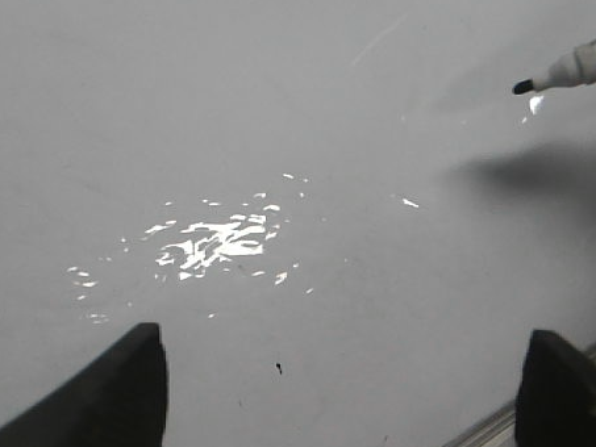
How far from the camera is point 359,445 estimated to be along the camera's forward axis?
0.251m

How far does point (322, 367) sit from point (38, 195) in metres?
0.116

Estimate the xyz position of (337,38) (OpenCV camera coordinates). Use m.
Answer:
(0.015, -0.073, 0.252)

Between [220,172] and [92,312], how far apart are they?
0.063m

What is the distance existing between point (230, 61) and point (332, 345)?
0.112 metres

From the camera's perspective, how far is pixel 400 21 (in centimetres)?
26.1

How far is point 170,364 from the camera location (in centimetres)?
22.8

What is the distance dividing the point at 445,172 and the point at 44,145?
152 mm

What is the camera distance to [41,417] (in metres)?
0.085

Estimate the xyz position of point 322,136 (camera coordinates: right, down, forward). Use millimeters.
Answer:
(10, -34, 248)

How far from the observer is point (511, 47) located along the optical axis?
0.918 feet

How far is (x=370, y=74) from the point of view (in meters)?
0.256

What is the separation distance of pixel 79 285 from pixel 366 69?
132 millimetres

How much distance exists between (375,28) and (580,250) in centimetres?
13.8

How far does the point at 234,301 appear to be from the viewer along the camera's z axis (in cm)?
23.6

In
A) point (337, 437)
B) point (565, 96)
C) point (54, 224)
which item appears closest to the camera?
point (54, 224)

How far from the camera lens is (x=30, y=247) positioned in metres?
0.215

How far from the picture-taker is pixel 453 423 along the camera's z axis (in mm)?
265

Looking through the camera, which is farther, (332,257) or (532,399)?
(332,257)

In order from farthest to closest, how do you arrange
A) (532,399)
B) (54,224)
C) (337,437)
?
(337,437)
(54,224)
(532,399)

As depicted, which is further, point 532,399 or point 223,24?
point 223,24

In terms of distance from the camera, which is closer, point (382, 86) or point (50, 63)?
point (50, 63)

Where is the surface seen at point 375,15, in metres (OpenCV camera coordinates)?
(0.031, -0.084, 0.257)
